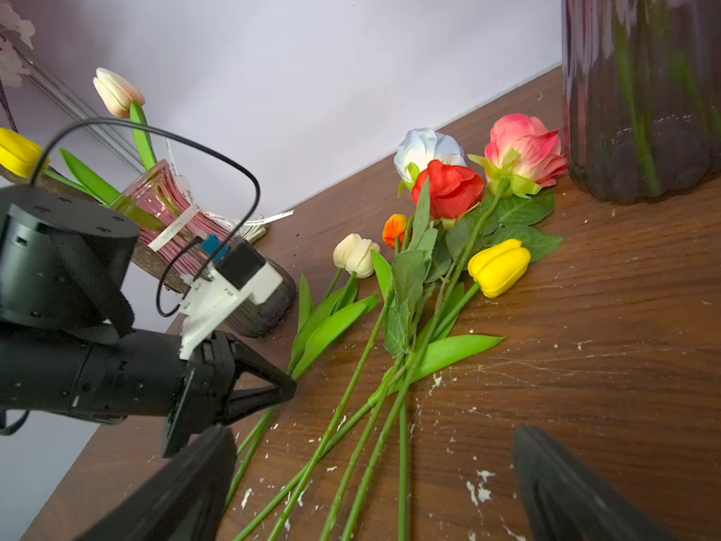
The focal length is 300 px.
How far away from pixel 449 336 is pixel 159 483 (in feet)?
0.697

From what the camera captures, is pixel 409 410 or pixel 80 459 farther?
pixel 80 459

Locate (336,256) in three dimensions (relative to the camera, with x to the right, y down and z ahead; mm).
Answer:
(-29, -16, 382)

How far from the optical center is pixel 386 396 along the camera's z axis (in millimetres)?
242

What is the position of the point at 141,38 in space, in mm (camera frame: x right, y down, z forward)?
(-403, -397, 553)

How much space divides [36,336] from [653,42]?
37.3cm

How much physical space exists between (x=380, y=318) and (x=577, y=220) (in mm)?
174

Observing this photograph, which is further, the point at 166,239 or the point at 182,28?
the point at 182,28

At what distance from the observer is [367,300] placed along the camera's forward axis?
0.317 m

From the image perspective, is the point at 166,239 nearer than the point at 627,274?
No

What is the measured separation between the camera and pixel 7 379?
16.3cm

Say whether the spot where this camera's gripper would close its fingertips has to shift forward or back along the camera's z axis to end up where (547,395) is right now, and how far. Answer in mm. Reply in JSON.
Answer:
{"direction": "forward", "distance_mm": 85}

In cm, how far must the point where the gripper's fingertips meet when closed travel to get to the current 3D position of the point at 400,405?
13.3

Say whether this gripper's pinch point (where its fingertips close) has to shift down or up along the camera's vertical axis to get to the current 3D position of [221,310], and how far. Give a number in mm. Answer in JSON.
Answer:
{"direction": "up", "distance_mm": 22}

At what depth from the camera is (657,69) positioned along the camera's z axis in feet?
0.549

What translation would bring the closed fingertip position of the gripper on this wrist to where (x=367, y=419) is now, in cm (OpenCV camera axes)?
(0.6, 6.0, 14.7)

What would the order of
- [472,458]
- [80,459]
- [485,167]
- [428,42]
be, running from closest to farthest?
[472,458], [485,167], [428,42], [80,459]

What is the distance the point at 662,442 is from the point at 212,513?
19.1 cm

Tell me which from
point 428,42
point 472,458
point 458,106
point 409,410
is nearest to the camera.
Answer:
point 472,458

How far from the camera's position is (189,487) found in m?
0.072

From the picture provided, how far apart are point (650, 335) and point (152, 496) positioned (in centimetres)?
23.2

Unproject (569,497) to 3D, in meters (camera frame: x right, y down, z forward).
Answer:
(0.047, 0.048, 0.069)

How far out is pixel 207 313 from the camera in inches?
9.23

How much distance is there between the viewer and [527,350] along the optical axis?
0.663ft

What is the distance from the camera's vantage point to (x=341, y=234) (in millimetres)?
470

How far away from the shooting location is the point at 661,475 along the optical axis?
0.444 feet

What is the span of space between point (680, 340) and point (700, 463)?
0.057 m
